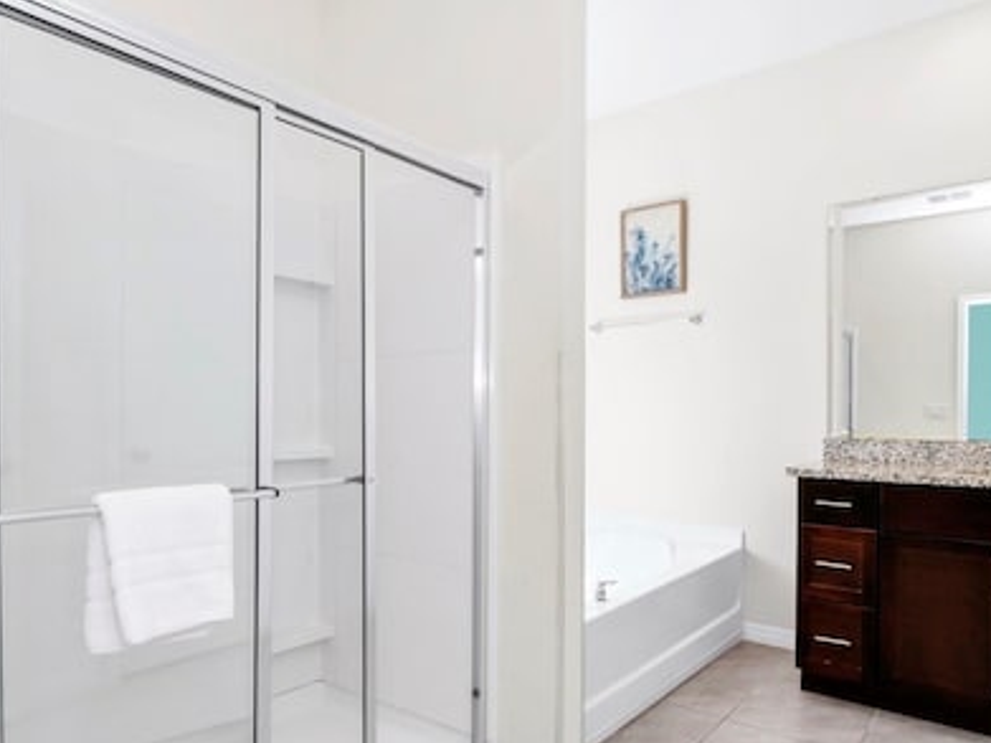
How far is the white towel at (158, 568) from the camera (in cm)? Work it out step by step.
Endpoints: (158, 486), (158, 641)
Real size ≈ 30.0 cm
Size in the image = 641 - 486 = 155 px
Focal length ≈ 700 px
Depth = focal length · real size / size in the image = 700 · 30.0 / 155 = 135.5 cm
